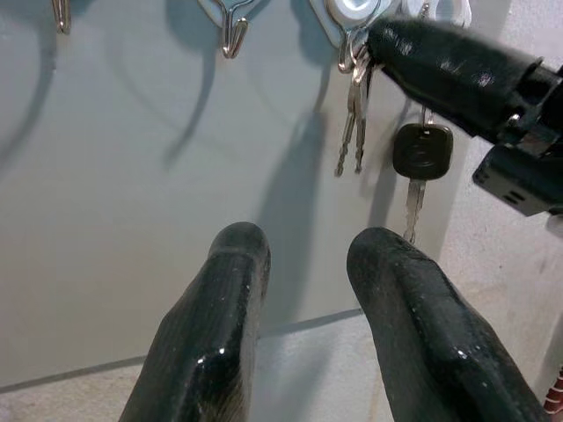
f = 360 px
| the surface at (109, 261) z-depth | 17.4 centimeters |
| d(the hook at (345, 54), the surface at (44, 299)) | 18.7 centimeters |
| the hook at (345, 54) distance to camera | 19.1 centimeters |
